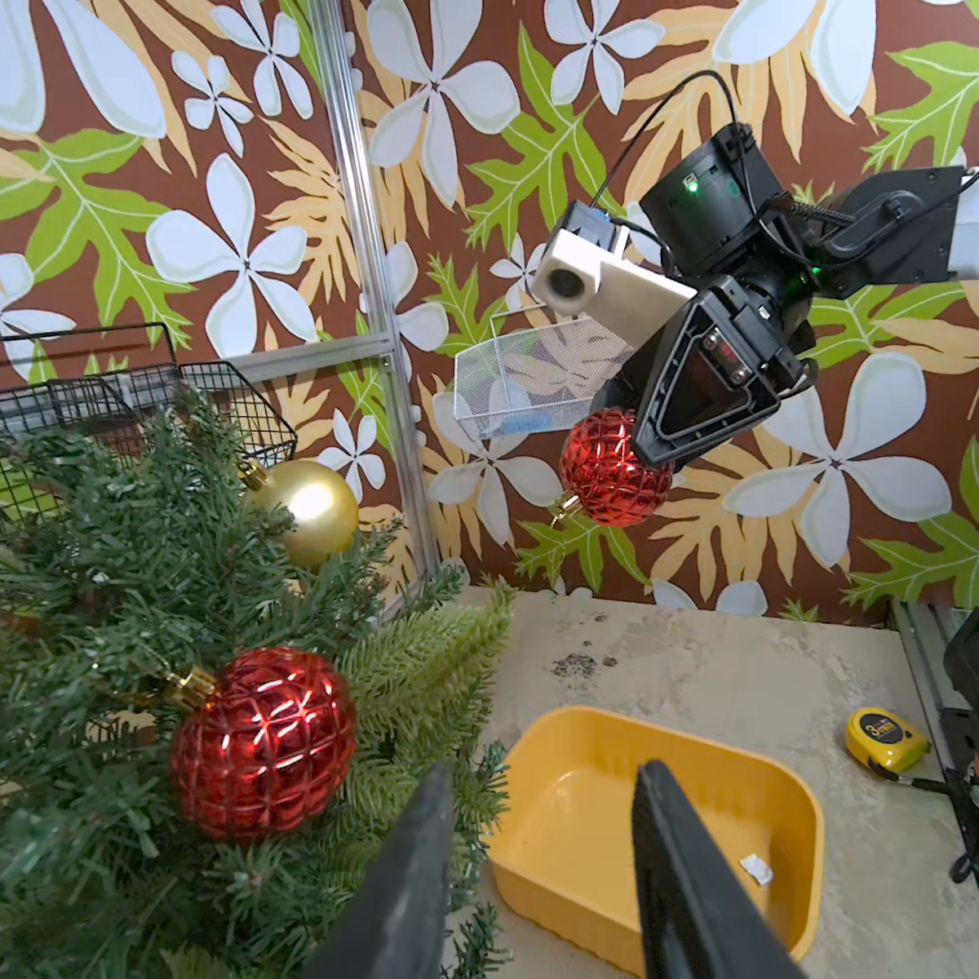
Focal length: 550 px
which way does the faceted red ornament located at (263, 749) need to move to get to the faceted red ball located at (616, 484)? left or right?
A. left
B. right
B
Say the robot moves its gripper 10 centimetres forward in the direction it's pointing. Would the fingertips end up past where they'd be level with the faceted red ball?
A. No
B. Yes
A
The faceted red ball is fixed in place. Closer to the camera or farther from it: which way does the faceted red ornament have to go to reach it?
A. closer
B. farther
B
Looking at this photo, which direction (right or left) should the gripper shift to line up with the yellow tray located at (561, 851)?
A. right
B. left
A
